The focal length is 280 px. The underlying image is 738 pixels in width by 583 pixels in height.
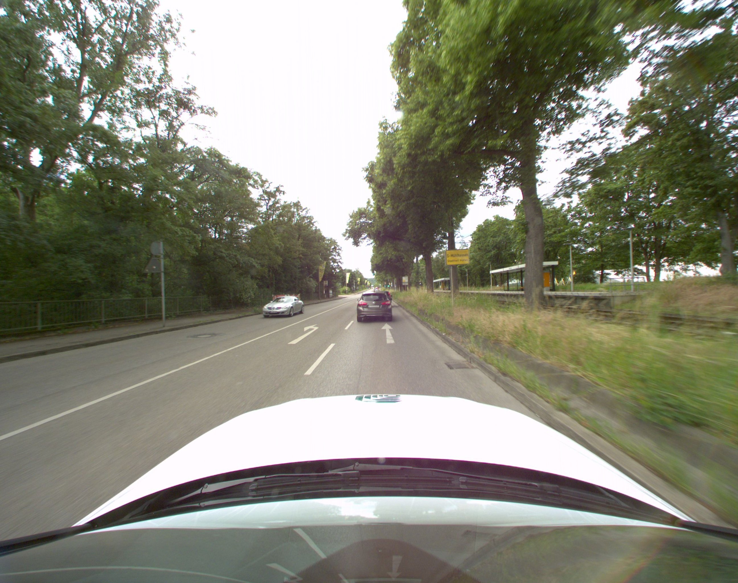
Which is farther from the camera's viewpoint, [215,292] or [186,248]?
[215,292]

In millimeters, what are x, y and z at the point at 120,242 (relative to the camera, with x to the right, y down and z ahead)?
(-11553, -2137, 12549)

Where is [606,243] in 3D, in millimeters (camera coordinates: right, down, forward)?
(21743, -4274, 25912)

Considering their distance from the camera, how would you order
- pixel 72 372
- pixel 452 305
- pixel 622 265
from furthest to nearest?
pixel 622 265
pixel 452 305
pixel 72 372

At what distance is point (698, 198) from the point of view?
14.1 meters

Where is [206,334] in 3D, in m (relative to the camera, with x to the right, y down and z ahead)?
(-6.43, 1.69, 10.58)

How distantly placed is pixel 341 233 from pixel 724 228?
22.6m

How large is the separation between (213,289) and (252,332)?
16.9 meters

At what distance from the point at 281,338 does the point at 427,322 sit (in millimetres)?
5852

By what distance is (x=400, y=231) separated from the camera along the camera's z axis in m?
24.0

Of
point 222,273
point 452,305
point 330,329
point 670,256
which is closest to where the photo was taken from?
point 452,305

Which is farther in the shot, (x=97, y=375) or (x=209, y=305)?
(x=209, y=305)

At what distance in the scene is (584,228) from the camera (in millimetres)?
28526

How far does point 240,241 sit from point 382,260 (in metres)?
23.9

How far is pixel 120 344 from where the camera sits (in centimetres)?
879

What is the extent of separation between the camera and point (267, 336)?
9.86 metres

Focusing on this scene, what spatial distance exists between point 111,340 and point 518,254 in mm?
45468

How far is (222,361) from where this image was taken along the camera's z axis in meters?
6.27

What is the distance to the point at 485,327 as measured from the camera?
6.15m

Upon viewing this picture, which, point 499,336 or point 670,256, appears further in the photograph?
point 670,256

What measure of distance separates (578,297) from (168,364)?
2394 cm

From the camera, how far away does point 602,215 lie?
2523cm

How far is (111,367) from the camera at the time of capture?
19.3ft
